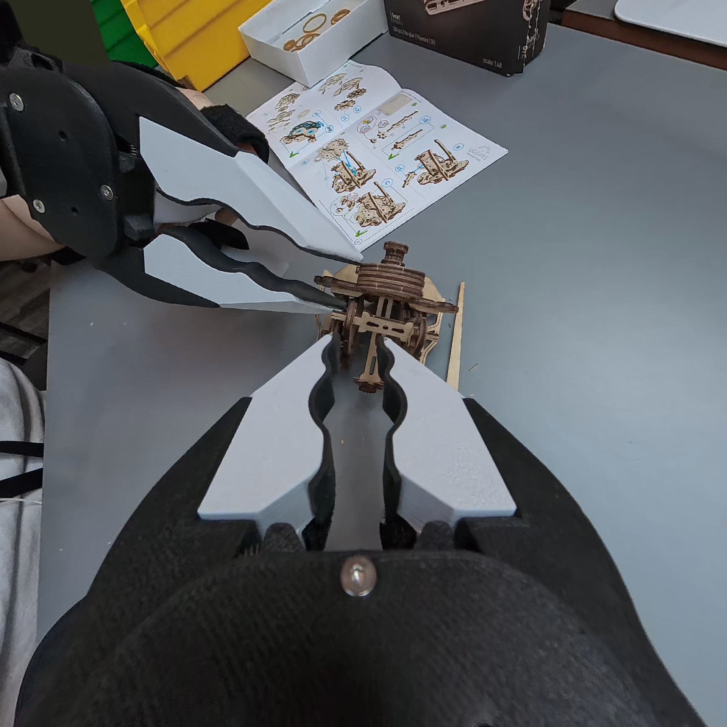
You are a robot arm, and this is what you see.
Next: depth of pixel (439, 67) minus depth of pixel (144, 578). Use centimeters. 24.9
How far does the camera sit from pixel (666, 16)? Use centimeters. 23.5
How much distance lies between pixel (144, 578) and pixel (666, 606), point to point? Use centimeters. 18.0
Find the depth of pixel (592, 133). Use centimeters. 21.8
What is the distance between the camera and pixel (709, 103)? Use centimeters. 20.0
